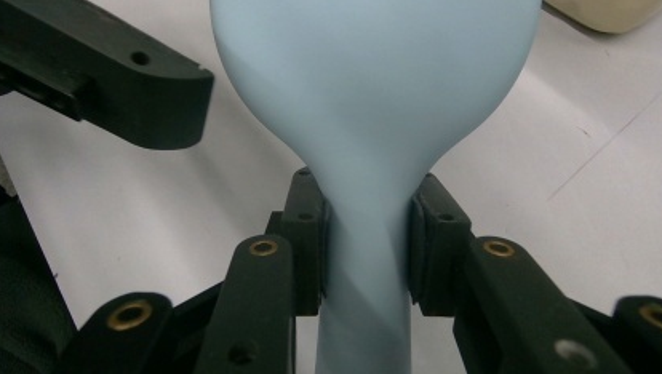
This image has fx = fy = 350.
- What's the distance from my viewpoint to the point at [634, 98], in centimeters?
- 19.0 centimeters.
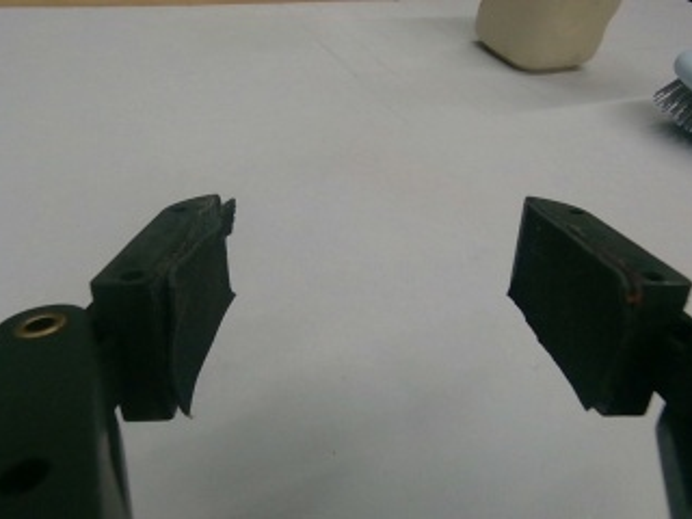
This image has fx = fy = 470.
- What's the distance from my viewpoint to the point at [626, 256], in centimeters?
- 8.2 centimeters.
